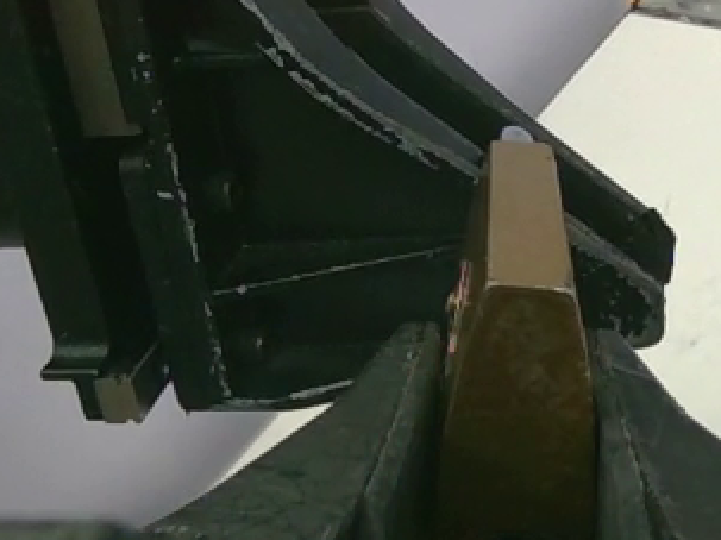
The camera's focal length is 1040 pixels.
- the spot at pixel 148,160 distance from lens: 16.4 cm.
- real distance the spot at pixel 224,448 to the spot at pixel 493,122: 76.3 cm.
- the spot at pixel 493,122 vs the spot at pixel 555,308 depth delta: 8.2 cm.
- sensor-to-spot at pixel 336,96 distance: 15.9 cm.
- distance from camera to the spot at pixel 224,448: 91.6 cm.
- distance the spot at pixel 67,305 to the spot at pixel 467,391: 8.7 cm.
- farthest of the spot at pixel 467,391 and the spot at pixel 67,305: The spot at pixel 67,305.
